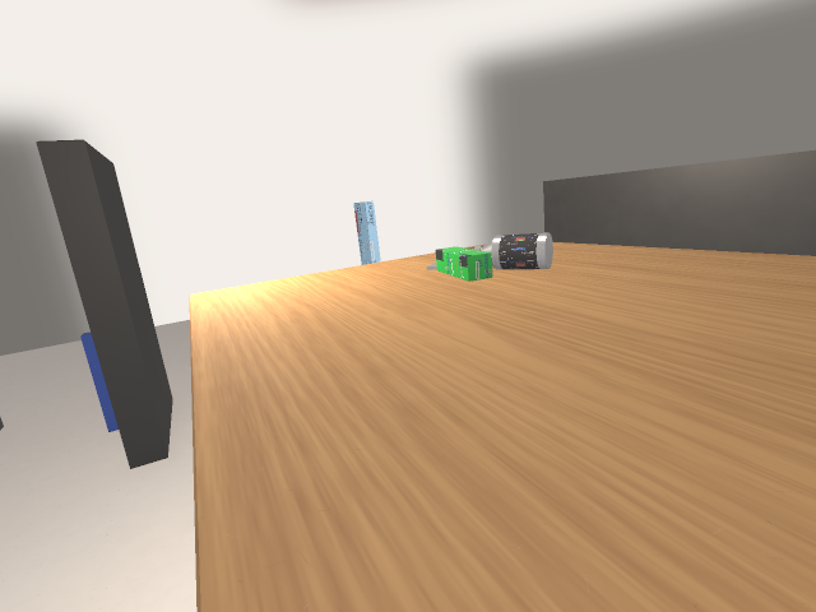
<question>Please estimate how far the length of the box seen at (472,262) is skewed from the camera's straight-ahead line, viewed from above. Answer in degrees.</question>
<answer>16°.</answer>
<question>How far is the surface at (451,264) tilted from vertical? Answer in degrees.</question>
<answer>0°.</answer>
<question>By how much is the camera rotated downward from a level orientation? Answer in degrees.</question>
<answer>14°.</answer>
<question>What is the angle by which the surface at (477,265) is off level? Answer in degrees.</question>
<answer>90°.</answer>
